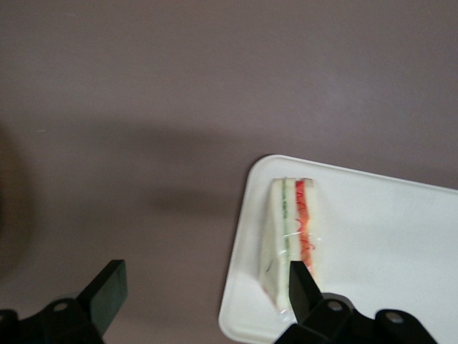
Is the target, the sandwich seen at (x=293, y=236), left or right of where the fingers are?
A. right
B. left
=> A.
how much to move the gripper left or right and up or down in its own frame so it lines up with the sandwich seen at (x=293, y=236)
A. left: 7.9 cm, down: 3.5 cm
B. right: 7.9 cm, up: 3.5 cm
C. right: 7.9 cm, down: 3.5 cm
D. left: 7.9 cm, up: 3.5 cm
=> C.
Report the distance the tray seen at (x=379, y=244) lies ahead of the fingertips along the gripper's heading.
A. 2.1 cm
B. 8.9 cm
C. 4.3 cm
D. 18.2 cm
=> D.
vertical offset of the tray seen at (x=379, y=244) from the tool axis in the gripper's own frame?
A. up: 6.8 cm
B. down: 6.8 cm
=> B.
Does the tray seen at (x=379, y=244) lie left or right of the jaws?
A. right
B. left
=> A.
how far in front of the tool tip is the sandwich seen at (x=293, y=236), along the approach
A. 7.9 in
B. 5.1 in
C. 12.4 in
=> B.
